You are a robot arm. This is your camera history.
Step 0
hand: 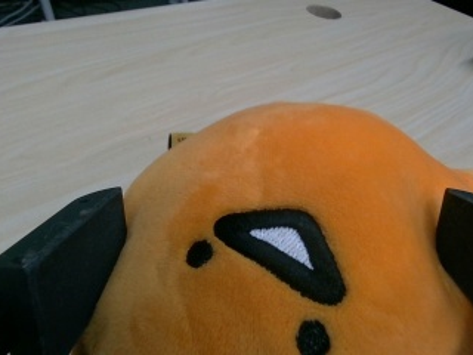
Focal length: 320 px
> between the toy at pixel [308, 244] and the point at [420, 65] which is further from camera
the point at [420, 65]
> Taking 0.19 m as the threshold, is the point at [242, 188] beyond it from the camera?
no
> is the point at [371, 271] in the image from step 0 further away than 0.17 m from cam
no
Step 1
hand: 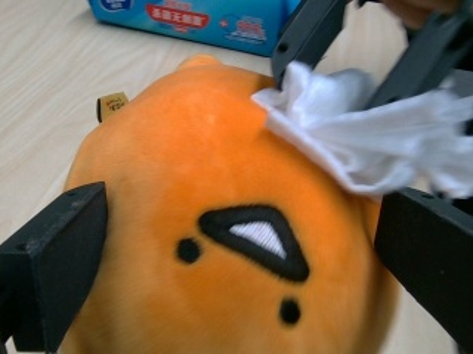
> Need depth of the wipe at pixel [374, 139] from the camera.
0.095 m
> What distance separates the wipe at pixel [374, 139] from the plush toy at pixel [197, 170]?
0.053 m
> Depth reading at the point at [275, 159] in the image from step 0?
0.082 m
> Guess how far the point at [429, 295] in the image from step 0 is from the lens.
0.076 m
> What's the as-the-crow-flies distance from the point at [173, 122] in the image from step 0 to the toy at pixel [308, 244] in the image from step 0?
0.185 m
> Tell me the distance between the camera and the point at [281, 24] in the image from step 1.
0.285 m
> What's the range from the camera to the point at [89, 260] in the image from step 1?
0.078 m
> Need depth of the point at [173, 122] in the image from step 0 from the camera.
0.239 m
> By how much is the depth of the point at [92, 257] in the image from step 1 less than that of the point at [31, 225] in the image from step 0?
0.091 m
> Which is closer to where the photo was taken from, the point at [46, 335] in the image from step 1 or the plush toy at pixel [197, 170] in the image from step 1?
the point at [46, 335] in the image from step 1
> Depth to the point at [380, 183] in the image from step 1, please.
0.089 m
